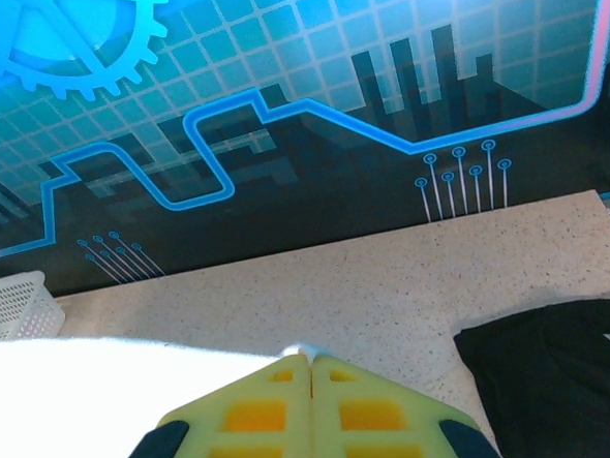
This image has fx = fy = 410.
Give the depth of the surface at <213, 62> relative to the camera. approx. 45 cm
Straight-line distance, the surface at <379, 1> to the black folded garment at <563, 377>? approx. 41 cm
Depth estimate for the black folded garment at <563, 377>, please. approx. 38 cm
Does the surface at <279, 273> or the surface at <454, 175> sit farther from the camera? the surface at <279, 273>
